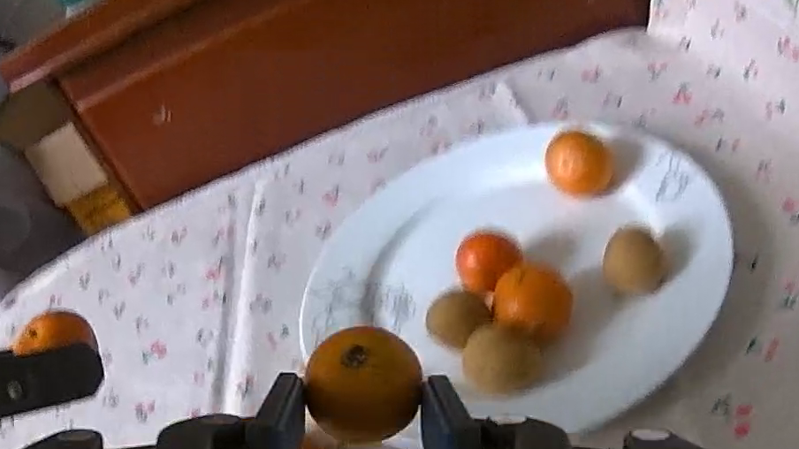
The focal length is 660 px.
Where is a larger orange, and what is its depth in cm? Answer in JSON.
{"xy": [576, 157], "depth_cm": 30.5}
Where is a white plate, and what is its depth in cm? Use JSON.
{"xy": [390, 257], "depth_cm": 34.5}
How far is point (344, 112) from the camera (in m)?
0.471
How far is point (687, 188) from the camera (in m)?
0.282
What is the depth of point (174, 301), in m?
0.407
